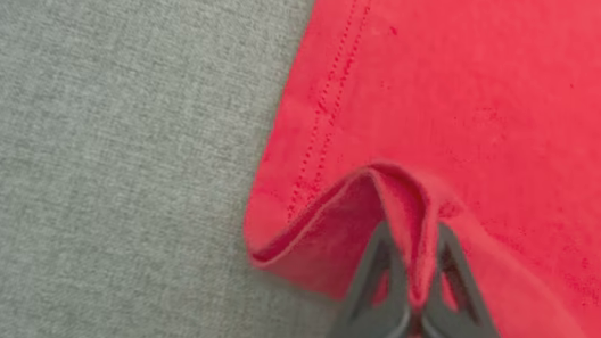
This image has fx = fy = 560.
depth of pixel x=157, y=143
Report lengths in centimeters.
16.5 centimeters

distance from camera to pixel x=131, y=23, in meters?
0.174 meters

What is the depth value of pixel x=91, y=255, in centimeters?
15.4 centimeters

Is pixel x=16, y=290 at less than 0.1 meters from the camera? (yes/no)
No

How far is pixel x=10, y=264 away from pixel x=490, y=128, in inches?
5.9 inches

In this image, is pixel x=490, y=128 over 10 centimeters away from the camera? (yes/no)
Yes

